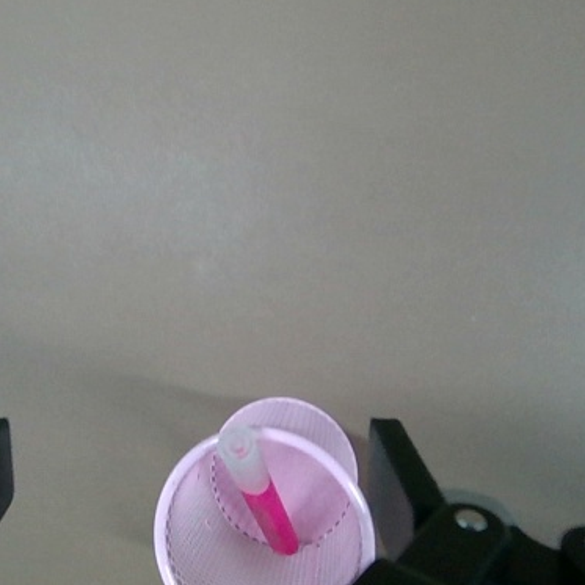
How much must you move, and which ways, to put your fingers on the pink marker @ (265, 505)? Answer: Right: 2.7 cm; down: 7.0 cm; forward: 9.9 cm
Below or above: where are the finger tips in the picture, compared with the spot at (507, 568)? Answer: Above
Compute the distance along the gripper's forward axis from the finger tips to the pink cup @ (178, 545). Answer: Approx. 9.5 cm
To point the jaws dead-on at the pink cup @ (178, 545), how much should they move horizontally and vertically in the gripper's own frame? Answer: Left: 1.2 cm; down: 8.6 cm
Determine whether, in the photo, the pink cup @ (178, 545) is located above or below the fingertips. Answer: Below
